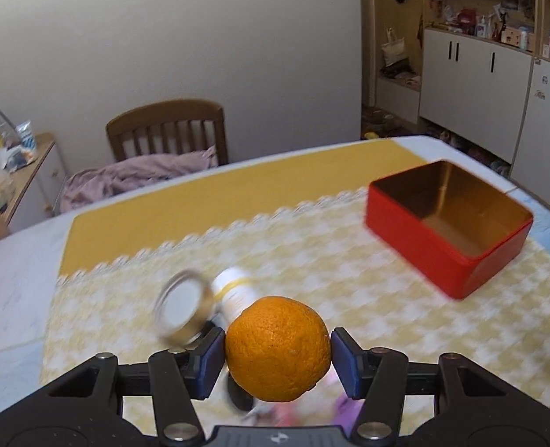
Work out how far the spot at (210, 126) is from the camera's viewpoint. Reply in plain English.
I'd estimate 109.4 centimetres.
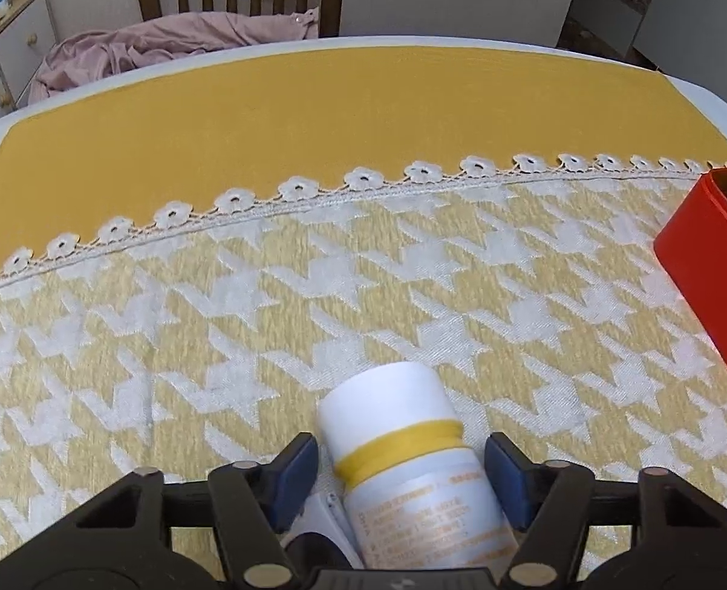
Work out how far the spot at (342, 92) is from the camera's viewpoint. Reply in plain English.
I'd estimate 29.6 centimetres.
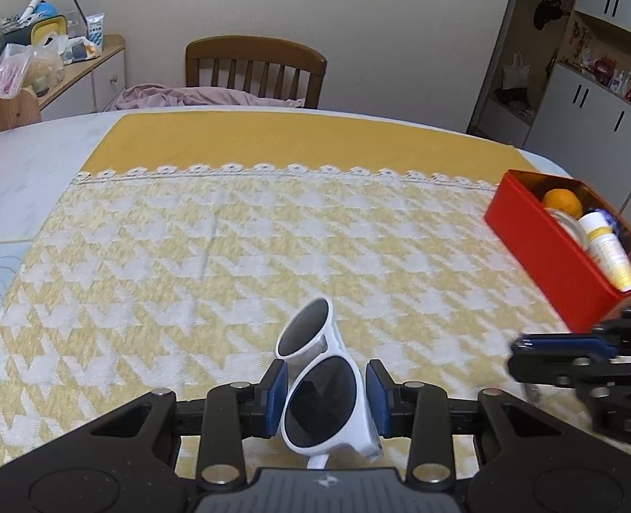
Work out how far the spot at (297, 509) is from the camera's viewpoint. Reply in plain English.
I'd estimate 4.7 centimetres.
